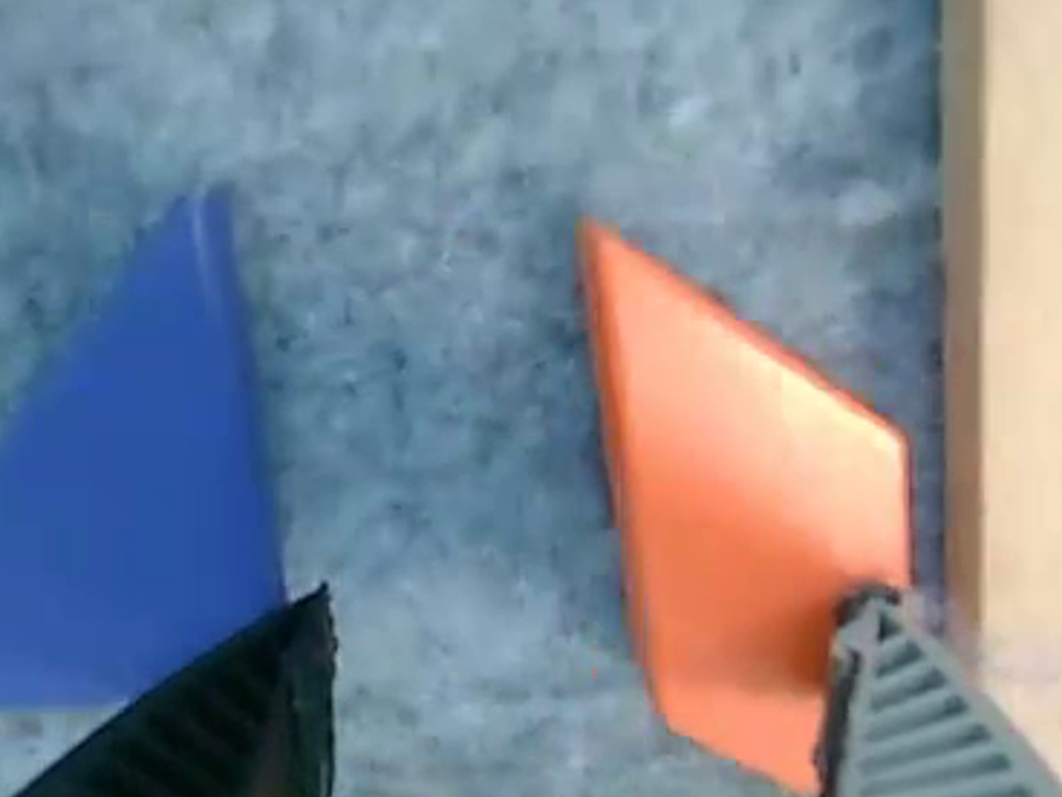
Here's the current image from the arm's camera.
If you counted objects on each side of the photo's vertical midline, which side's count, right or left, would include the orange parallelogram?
right
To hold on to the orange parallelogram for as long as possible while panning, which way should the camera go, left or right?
right
